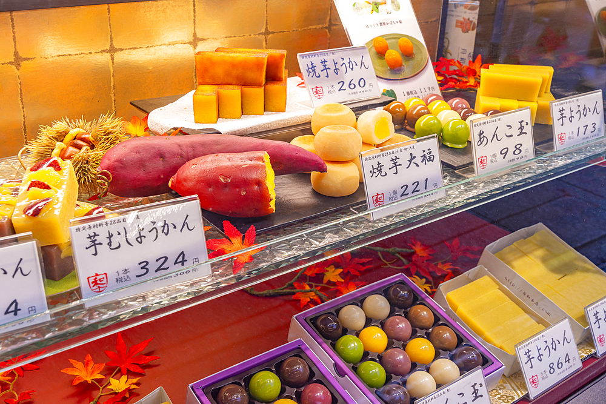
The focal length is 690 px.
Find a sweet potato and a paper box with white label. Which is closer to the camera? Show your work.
Sweet potato: at (176, 151), depth ~ 62.0 cm
Paper box with white label: at (489, 312), depth ~ 74.4 cm
Depths: 62.0 < 74.4
Closer: sweet potato
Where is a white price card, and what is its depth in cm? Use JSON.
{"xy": [140, 248], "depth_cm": 48.7}
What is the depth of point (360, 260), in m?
0.814
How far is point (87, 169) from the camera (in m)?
0.590
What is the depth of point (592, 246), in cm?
87.0
